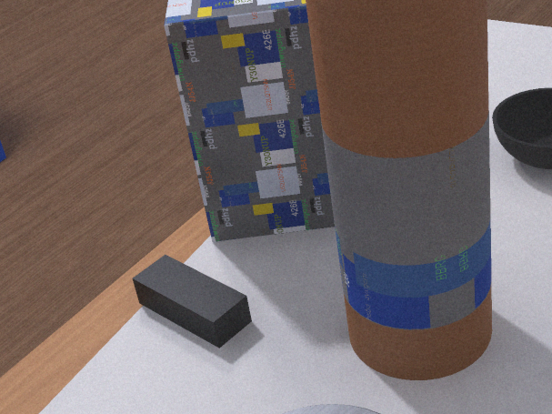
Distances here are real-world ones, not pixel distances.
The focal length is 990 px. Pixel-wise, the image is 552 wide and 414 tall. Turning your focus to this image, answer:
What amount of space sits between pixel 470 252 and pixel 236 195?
0.680 ft

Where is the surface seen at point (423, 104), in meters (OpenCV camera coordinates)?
(0.070, -0.049, 0.469)

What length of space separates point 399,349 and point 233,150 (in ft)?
0.612

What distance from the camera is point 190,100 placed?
645mm

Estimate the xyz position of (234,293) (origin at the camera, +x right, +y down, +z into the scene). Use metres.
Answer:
(-0.026, 0.055, 0.629)

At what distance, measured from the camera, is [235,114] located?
0.652 meters

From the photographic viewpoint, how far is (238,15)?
0.612 m

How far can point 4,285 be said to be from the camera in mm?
1736

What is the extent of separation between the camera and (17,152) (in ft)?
6.902

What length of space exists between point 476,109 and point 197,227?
11.69 inches

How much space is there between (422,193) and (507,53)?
42.6 cm

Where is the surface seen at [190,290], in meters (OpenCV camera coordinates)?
(-0.055, 0.053, 0.637)

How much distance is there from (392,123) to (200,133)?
213mm

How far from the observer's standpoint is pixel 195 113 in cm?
65.1

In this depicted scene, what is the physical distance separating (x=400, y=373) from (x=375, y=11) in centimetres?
22.9

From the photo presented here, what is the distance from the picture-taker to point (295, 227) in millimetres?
706

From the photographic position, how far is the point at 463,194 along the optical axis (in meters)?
0.508

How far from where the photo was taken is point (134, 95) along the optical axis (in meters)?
2.242
